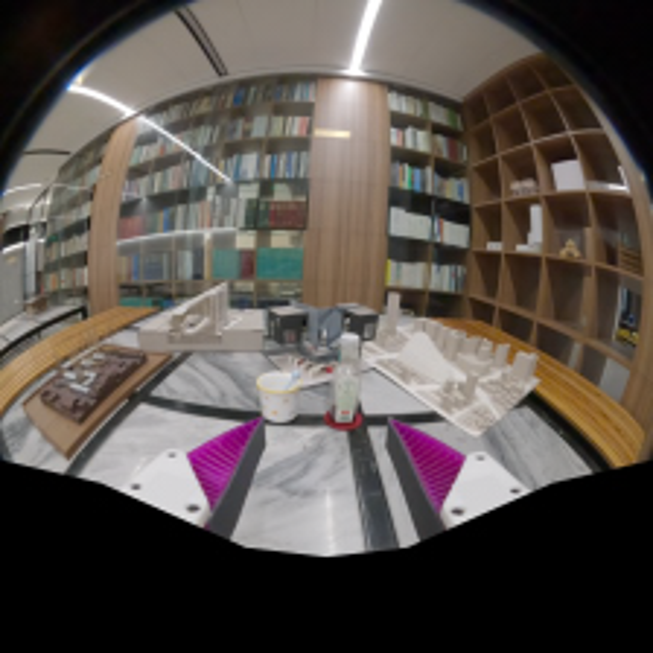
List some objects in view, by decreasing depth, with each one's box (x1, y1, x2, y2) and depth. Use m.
1. white architectural model: [140, 283, 265, 353]; 0.913 m
2. black box: [268, 306, 306, 344]; 0.778 m
3. black box: [344, 306, 379, 341]; 0.770 m
4. white architectural model: [364, 318, 539, 434]; 0.617 m
5. white paper cup: [257, 373, 300, 423]; 0.531 m
6. clear plastic bottle: [332, 332, 361, 423]; 0.524 m

